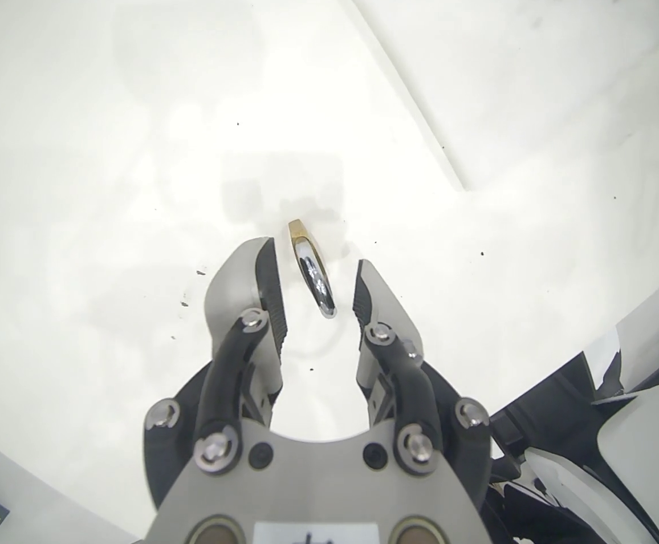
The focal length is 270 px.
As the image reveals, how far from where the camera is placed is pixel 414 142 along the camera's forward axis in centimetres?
16.0

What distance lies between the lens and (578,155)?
179mm

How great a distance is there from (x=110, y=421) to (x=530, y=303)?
0.338 meters

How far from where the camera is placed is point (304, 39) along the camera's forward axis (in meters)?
0.134

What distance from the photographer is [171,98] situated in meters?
0.134

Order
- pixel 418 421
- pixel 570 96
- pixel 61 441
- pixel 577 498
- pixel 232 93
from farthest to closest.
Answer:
1. pixel 577 498
2. pixel 61 441
3. pixel 570 96
4. pixel 232 93
5. pixel 418 421

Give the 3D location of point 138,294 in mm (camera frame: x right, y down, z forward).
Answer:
(-120, 14, 166)

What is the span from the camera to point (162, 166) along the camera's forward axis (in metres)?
0.144

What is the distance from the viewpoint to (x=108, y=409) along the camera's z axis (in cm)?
19.0

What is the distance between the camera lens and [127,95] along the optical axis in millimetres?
130

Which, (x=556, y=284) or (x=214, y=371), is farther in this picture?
(x=556, y=284)

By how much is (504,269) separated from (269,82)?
0.655 feet

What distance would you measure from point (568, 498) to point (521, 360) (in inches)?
14.27

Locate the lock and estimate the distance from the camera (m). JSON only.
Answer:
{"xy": [311, 265], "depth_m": 0.116}

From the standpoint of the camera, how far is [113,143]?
13.6 cm

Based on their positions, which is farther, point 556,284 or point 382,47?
point 556,284

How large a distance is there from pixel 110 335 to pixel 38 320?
0.045 meters

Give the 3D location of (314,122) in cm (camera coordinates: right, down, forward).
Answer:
(-0.8, -8.3, 14.9)
